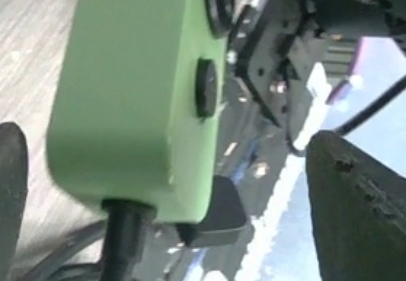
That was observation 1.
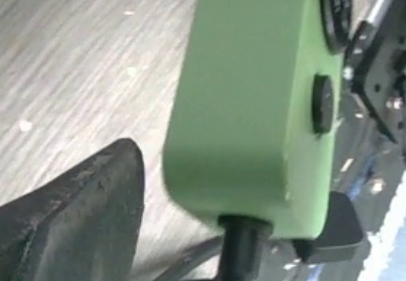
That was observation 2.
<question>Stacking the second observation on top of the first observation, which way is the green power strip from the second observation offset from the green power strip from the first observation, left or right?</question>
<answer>right</answer>
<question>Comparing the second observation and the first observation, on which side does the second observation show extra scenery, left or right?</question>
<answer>left</answer>
